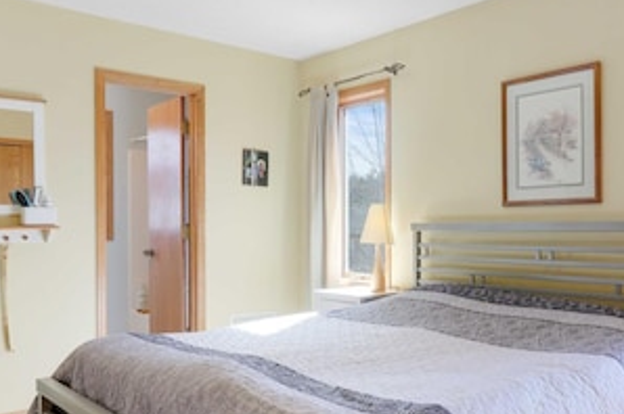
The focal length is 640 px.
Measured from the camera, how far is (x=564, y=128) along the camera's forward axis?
3361 mm

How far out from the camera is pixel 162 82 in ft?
15.6

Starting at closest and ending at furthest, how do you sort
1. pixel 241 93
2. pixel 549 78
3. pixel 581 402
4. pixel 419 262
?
1. pixel 581 402
2. pixel 549 78
3. pixel 419 262
4. pixel 241 93

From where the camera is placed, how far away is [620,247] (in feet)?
9.74

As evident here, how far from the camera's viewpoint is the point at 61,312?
14.2 ft

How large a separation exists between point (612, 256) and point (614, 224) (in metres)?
0.20

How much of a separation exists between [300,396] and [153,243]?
12.8 ft

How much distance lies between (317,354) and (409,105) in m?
2.43

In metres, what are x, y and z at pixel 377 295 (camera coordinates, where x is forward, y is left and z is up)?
(4.09, -0.44, -0.58)

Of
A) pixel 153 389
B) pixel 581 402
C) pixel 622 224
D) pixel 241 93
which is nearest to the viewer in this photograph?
pixel 581 402

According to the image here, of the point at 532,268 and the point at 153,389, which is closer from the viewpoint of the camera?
the point at 153,389

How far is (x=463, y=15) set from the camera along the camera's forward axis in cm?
401

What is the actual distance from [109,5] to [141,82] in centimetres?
55

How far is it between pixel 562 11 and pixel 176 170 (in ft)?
9.68

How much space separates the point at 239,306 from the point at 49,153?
1689mm

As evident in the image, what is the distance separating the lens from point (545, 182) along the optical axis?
345 cm

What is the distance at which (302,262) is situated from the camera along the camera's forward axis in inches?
211

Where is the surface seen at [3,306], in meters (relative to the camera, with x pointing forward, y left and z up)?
(4.12, 1.80, -0.61)

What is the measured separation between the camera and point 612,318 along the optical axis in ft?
8.33

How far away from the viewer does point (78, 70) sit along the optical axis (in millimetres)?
4416

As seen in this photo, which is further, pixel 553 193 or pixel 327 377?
pixel 553 193

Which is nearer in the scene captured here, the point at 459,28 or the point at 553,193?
the point at 553,193

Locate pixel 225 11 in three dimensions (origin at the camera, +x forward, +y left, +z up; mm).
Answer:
(4277, 514, 1223)
